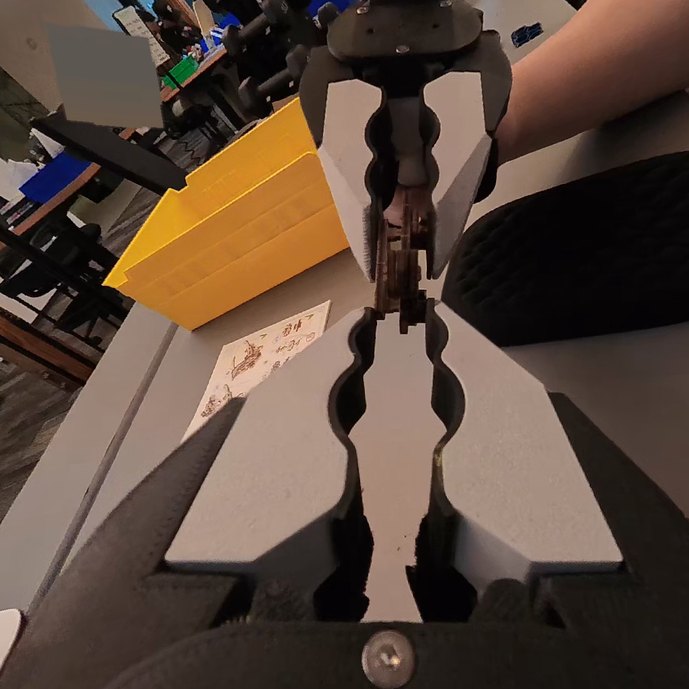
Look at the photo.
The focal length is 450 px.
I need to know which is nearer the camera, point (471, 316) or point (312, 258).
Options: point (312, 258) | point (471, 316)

point (471, 316)

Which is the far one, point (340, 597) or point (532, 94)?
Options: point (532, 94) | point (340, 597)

point (532, 94)

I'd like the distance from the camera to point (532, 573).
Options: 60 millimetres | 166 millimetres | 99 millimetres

60 millimetres

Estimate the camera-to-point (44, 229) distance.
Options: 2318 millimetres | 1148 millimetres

2318 millimetres

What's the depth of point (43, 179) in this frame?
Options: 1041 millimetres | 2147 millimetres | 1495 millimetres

2147 millimetres

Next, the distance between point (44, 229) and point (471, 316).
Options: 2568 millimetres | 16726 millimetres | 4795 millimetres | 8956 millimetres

2568 millimetres

